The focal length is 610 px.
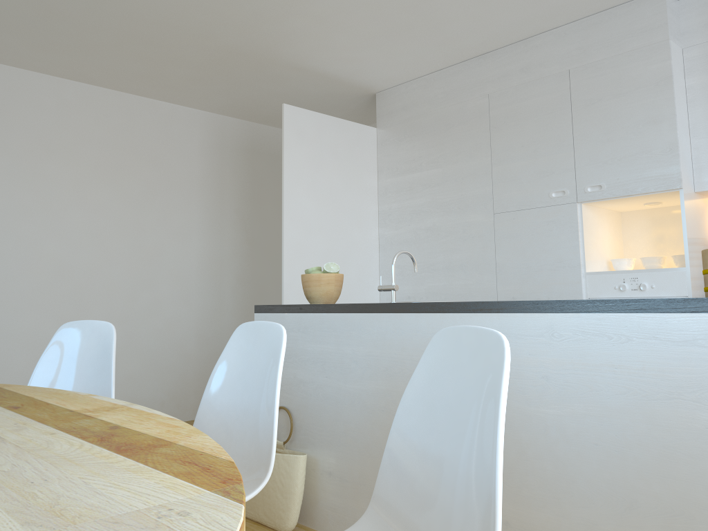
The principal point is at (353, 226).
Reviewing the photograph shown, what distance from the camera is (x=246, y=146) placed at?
5811 millimetres

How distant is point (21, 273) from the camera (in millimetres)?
4365

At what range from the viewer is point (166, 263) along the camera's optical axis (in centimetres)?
514

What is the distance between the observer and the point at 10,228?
4345 millimetres

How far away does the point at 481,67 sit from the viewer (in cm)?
436

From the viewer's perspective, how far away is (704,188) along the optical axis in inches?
135

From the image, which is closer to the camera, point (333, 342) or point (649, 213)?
point (333, 342)

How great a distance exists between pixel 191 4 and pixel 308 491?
107 inches

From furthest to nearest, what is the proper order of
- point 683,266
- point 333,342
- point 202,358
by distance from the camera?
point 202,358 → point 683,266 → point 333,342

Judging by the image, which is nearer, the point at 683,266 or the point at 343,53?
the point at 683,266

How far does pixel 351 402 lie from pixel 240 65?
113 inches

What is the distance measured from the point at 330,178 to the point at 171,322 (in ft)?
6.02

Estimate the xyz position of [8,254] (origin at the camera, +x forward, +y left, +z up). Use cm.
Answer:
(432, 244, -20)

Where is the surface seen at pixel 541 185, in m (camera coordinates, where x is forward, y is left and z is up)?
(3.95, -1.21, 0.27)

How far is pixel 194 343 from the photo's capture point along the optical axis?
5.24 meters

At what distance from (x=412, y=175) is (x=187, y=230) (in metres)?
2.02

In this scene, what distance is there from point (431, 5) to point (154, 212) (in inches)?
112

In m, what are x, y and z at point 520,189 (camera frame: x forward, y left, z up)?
(4.06, -1.10, 0.25)

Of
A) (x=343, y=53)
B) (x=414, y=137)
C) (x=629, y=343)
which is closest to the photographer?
(x=629, y=343)

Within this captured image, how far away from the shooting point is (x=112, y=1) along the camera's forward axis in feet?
11.6

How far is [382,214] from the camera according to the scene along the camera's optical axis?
4.96m

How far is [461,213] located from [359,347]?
2.13 m
